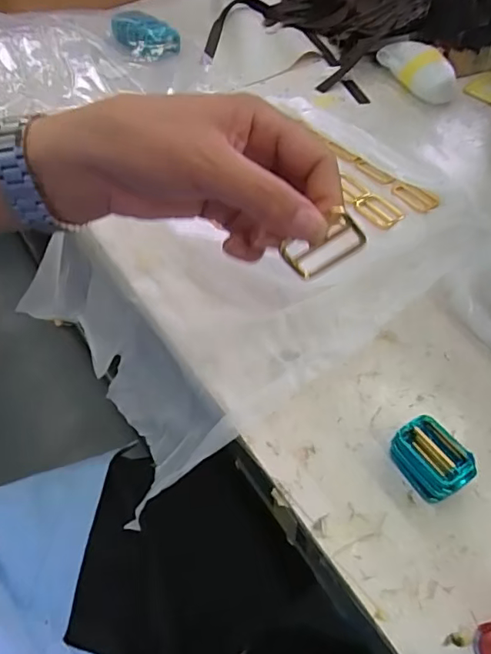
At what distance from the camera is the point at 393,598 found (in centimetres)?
29.3

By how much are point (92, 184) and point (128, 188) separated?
0.020m

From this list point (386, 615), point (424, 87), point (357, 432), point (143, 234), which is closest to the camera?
point (386, 615)

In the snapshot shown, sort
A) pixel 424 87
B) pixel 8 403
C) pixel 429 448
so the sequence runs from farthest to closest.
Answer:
pixel 8 403, pixel 424 87, pixel 429 448

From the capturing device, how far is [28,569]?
0.348m

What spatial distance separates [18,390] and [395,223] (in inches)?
44.33

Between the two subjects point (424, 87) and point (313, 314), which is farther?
point (424, 87)

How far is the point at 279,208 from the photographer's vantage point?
0.258 m

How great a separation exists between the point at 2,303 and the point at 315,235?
1261 mm

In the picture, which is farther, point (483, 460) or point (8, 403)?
point (8, 403)

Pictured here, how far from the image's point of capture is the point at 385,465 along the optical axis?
345 millimetres

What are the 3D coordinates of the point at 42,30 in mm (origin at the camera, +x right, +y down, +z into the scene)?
(-229, -335, 578)

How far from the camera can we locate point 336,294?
1.359ft

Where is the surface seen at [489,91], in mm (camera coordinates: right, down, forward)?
(302, -292, 640)

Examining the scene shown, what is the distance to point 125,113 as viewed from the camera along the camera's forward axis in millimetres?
257

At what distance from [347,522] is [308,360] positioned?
0.366ft

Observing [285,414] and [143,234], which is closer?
[285,414]

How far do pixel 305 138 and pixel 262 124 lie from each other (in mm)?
24

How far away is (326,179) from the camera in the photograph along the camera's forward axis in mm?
278

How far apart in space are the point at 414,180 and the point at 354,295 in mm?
170

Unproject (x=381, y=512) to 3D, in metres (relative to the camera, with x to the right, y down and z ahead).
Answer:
(0.084, 0.115, 0.324)

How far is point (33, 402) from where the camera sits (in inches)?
51.72

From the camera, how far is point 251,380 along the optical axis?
368 mm
